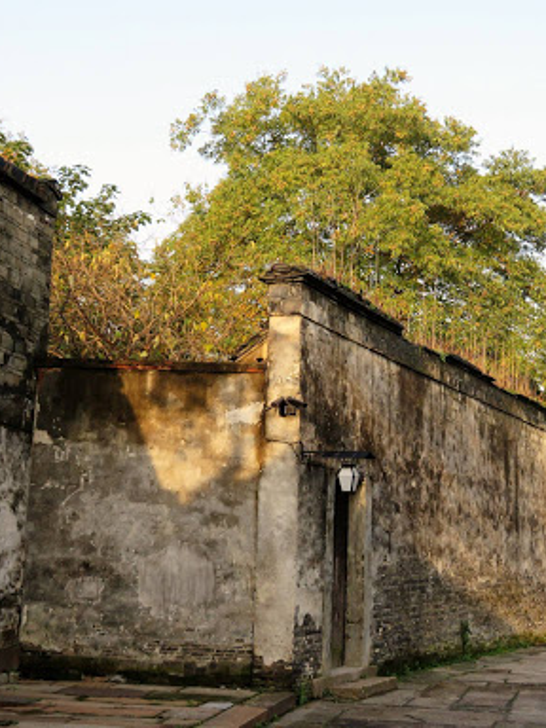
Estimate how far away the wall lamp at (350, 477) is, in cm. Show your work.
Edge pixels: (348, 464), (348, 493)
True span ≈ 26.8 cm
Span in the image = 493 - 464 = 29 px
Focal length ≈ 940 px
Depth = focal length * true span / span in the image = 940 * 26.8 / 29 = 868.7 cm
